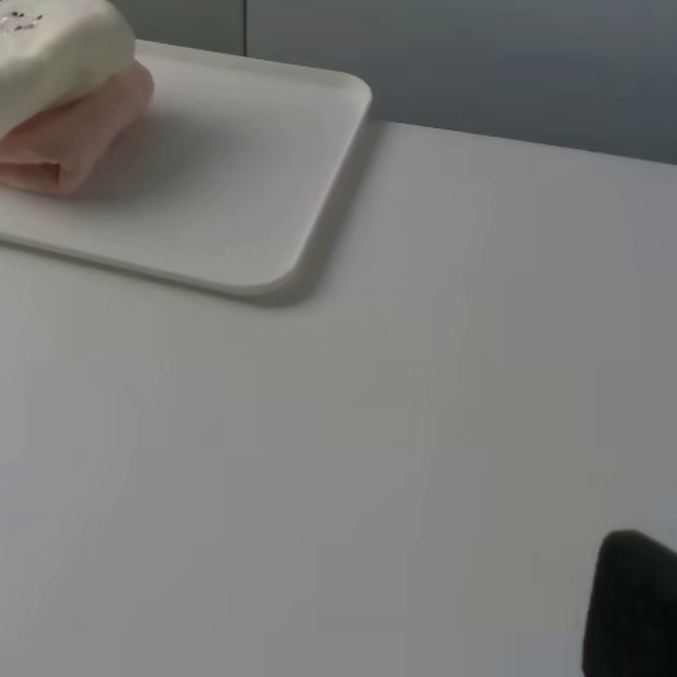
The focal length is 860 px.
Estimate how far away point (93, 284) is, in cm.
52.7
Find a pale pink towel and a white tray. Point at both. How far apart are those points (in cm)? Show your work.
Pale pink towel: pixel (48, 155), depth ~ 52.2 cm
White tray: pixel (208, 200), depth ~ 57.3 cm
Difference in the image plane ~ 9.7 cm
Depth difference = 57.3 - 52.2 = 5.1 cm
Total distance = sqrt(difference in the image plane**2 + depth difference**2) = sqrt(9.7**2 + 5.1**2) = 11.0 cm
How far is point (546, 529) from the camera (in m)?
0.417
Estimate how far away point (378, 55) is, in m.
0.708
